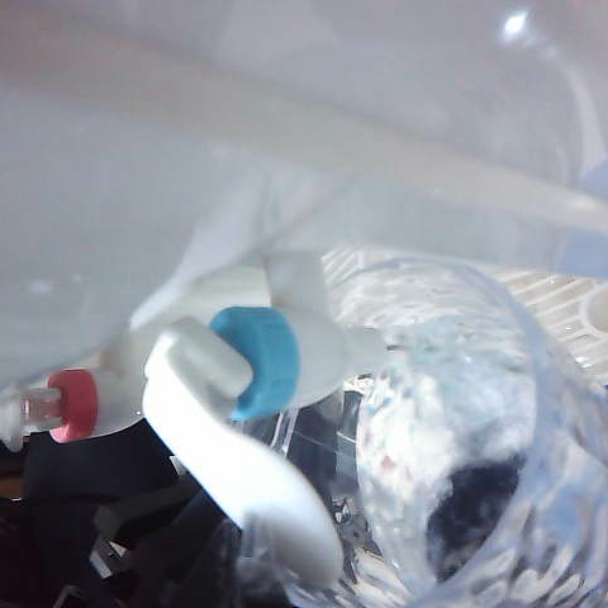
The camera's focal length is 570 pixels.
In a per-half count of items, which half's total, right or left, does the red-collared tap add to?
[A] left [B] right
A
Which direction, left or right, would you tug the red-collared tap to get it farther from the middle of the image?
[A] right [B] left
B
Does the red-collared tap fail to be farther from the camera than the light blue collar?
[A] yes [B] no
B
